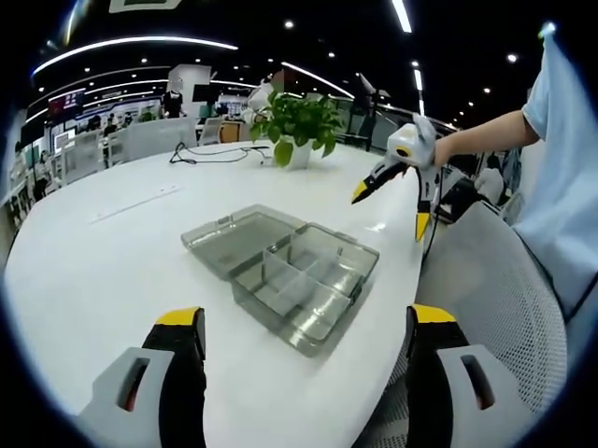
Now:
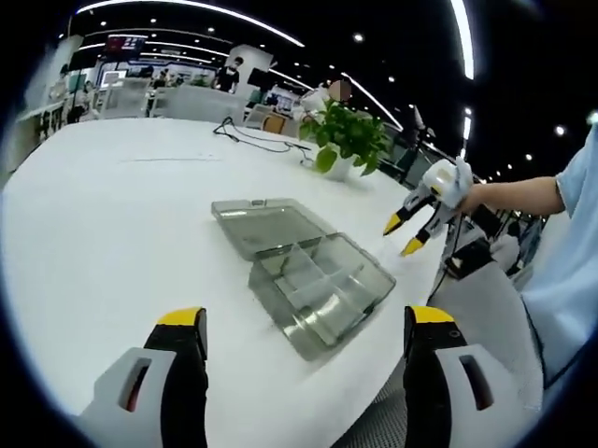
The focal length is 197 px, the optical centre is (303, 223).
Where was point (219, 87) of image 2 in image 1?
[167, 114]
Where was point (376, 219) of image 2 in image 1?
[348, 196]
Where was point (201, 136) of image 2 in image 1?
[159, 170]
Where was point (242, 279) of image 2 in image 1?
[227, 298]
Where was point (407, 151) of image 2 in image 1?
[365, 118]
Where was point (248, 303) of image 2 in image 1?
[239, 319]
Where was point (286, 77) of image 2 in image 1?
[229, 83]
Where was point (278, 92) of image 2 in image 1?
[226, 100]
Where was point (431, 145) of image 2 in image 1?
[388, 105]
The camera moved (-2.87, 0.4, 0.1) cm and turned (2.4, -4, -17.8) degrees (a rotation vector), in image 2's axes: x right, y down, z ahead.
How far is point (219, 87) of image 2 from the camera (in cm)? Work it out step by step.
Same point in image 1: (167, 114)
Lens distortion: too large to triangulate
Depth by eye ≈ 275.3 cm
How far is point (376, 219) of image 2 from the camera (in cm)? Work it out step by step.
Same point in image 1: (348, 196)
Lens distortion: small
Without the rotation = (348, 196) rotated by (-2.4, 4, 17.8) degrees = (367, 221)
Disparity in x = 367 − 376 = -9 px, too small to triangulate
Depth by eye ≈ 56.4 cm
